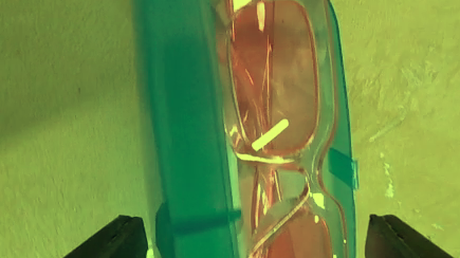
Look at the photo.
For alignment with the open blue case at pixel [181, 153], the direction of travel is left.
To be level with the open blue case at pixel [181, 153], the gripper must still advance 7 mm.
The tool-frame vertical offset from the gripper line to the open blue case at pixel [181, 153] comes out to 18 mm up.
